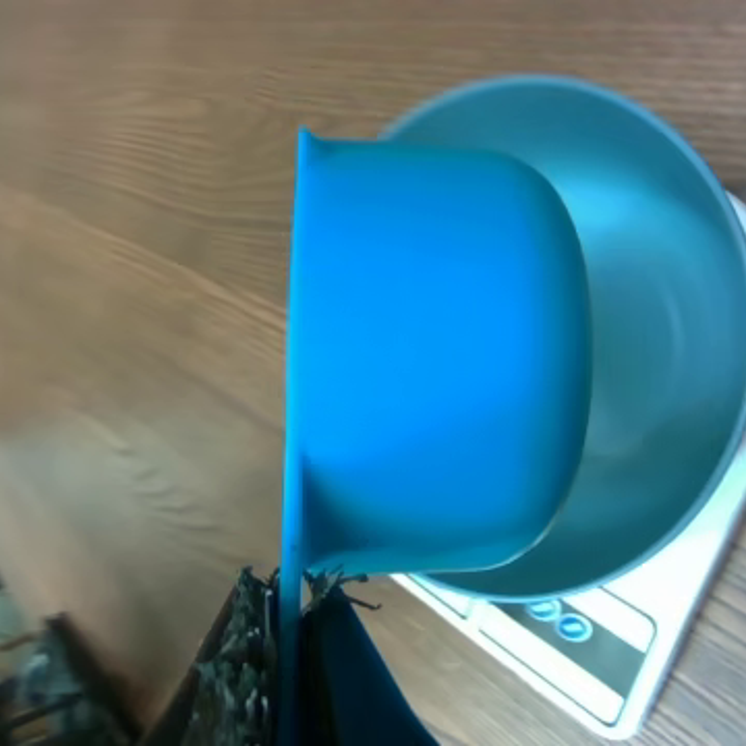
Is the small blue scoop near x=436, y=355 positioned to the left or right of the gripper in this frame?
My answer: right.

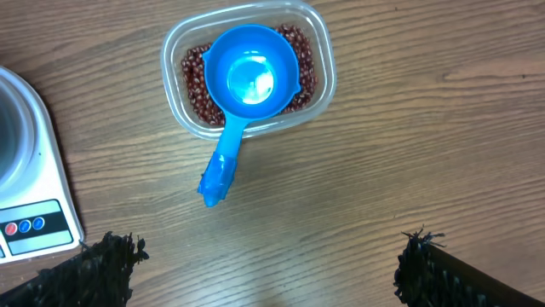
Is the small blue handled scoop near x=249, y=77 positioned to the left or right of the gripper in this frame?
My answer: left.

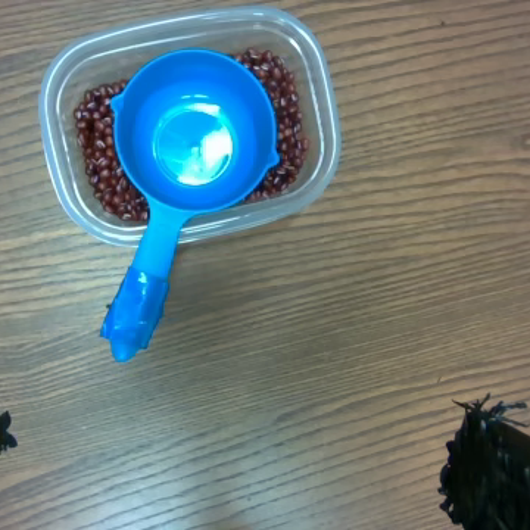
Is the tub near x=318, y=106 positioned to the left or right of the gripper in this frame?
My answer: right.

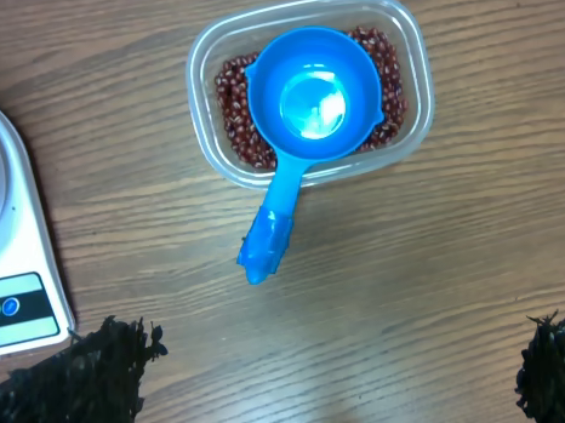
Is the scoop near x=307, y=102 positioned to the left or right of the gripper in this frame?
My answer: left.

